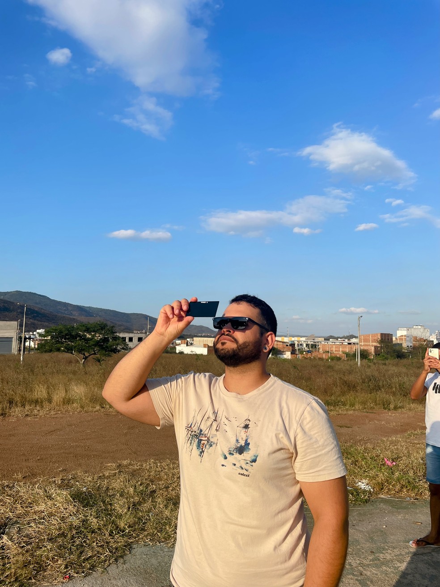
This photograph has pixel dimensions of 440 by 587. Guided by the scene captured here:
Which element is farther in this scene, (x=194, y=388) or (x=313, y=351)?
(x=313, y=351)

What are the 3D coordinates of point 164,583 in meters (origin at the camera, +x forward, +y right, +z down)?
(3.16, -0.38, 1.99)

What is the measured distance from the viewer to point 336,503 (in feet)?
5.42

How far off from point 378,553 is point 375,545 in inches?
5.3

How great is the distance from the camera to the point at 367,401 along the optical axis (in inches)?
552

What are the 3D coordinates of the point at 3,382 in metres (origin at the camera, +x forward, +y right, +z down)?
(11.84, -5.55, 2.29)

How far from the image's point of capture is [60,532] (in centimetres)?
362

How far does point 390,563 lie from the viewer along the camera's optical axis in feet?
11.8

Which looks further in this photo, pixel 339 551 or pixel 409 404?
pixel 409 404

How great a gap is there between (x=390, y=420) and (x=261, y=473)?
11.0 metres

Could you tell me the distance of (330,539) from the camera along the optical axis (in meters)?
1.61

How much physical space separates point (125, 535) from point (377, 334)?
7878 centimetres

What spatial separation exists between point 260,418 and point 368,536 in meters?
3.04

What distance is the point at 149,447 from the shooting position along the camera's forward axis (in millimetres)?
7734

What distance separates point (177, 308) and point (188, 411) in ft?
1.50

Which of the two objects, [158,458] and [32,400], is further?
[32,400]

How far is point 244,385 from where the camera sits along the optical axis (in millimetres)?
1921

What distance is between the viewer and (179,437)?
198 cm

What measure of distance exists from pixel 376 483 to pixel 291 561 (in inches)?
165

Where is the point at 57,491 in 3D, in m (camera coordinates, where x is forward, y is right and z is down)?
(4.43, -1.55, 1.90)

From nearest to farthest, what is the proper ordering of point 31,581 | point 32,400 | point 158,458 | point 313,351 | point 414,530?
point 31,581 → point 414,530 → point 158,458 → point 32,400 → point 313,351

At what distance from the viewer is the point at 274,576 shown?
166cm

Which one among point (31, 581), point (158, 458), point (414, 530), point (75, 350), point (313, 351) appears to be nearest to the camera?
point (31, 581)
